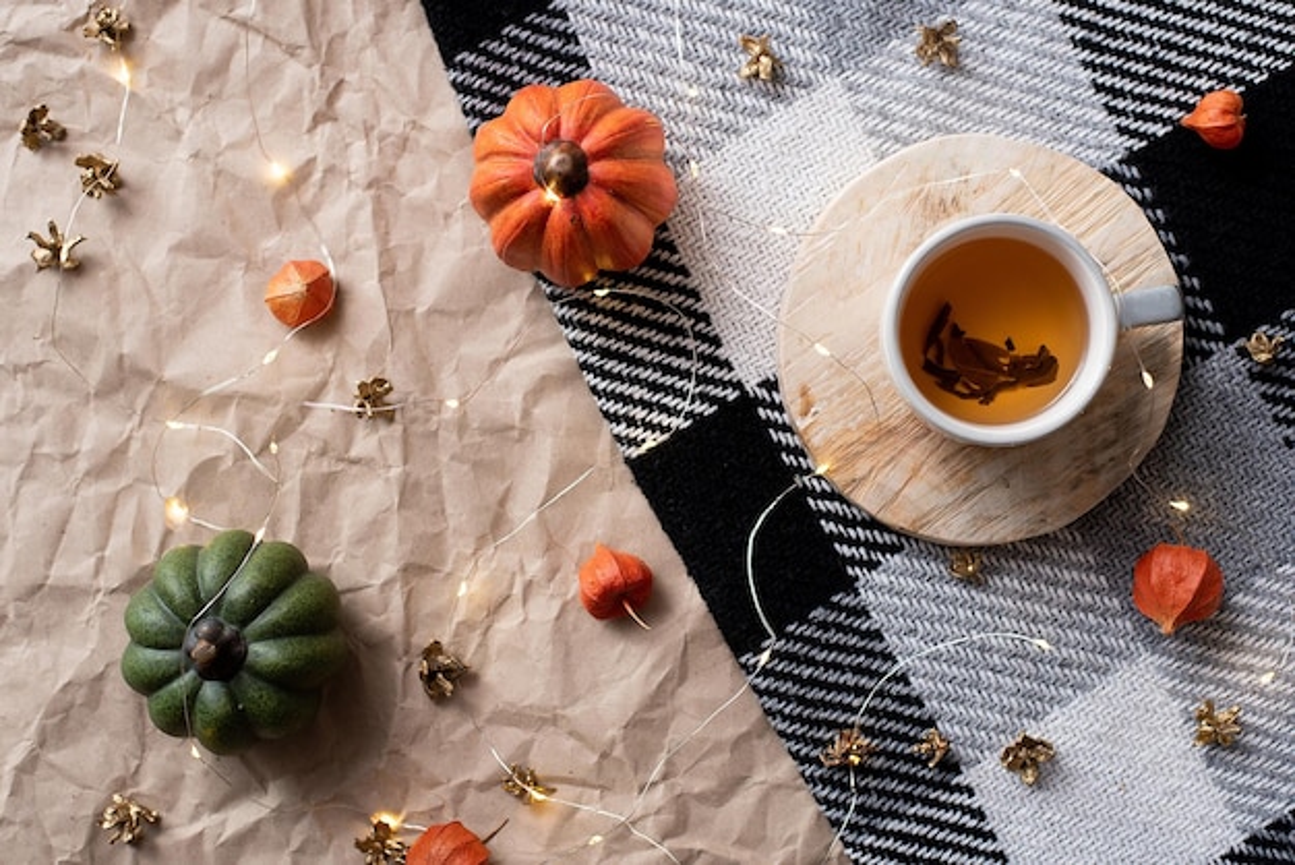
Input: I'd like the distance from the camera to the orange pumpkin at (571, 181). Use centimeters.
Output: 82.4
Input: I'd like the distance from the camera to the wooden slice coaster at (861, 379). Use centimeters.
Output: 83.8
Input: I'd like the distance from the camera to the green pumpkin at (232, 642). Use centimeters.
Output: 84.2
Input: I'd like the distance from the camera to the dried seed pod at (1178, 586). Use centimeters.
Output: 84.8
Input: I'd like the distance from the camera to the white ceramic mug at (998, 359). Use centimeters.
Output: 83.1
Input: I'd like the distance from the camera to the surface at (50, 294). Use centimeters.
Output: 90.0
